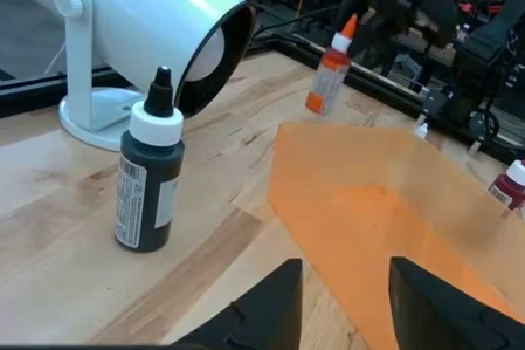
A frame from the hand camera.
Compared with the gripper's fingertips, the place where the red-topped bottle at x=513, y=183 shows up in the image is higher.
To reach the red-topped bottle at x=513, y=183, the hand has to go right.
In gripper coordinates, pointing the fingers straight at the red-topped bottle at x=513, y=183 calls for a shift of 19 cm to the right and 5 cm down.
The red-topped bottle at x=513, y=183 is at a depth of 38 cm.
